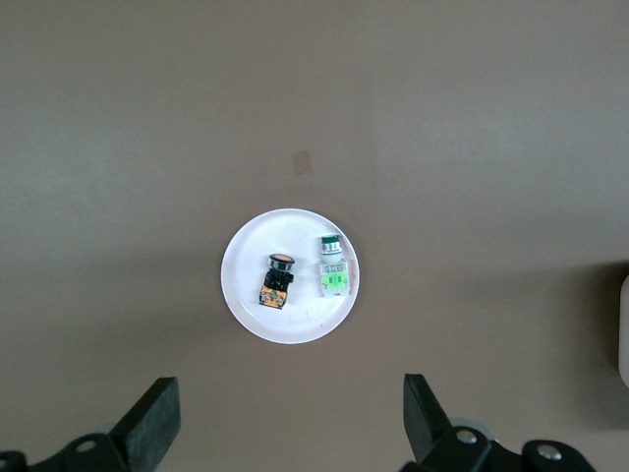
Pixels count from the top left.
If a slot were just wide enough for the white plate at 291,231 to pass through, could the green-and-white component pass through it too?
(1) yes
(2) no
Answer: 1
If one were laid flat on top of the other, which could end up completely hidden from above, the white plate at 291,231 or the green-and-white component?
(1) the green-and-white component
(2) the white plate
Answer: 1
